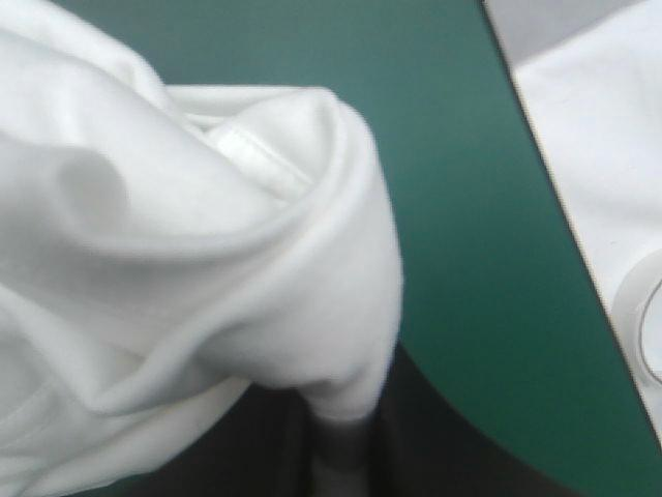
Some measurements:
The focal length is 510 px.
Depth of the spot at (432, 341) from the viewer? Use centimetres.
~18.7 cm.
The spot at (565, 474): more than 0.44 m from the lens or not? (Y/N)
N.
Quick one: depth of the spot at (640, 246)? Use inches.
~12.3 in.
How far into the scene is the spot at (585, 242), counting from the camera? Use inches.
~12.0 in.
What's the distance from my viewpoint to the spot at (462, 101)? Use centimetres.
~17.5 cm.
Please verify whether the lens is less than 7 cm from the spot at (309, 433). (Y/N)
N.
